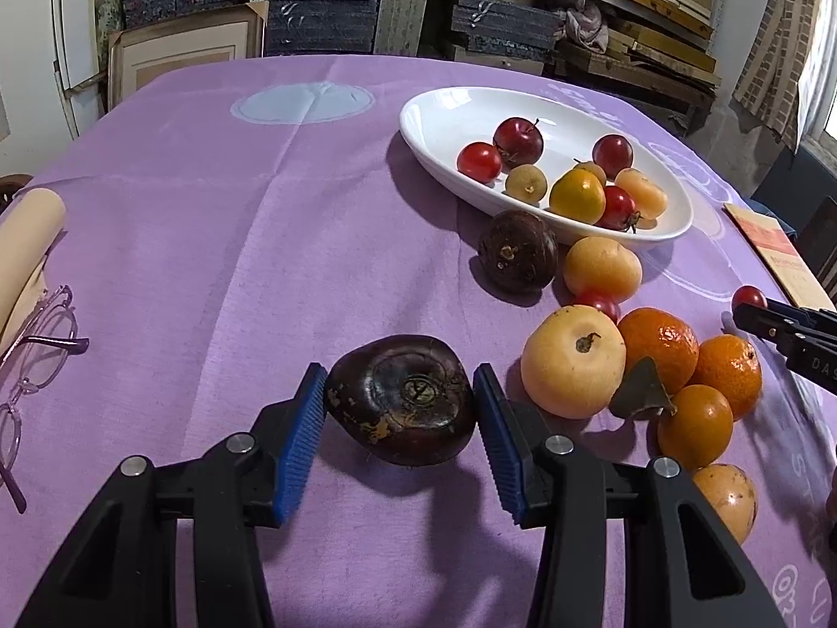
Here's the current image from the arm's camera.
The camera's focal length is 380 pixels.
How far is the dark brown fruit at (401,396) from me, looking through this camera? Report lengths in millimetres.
104
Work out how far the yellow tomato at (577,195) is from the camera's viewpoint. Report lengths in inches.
8.3
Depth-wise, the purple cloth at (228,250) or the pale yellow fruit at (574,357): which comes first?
pale yellow fruit
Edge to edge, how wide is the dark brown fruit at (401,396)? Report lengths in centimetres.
4.0
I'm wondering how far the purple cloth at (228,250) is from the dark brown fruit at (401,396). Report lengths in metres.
0.145
